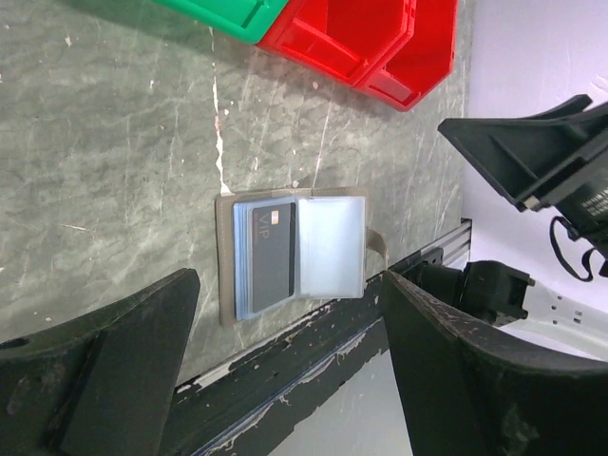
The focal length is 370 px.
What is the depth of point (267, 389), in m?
0.348
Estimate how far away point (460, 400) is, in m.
0.083
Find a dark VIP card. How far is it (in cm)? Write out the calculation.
Position in the image: (273, 222)
Endpoints: (274, 205), (274, 303)
Size in the image = 303 − 205 = 98 px
True size ≈ 8.5 cm
Distance = focal length × true size / size in the image = 370 × 8.5 / 98 = 32.1 cm
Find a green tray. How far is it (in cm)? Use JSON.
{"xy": [245, 19], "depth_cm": 22.9}
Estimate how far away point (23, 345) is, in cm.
7.3
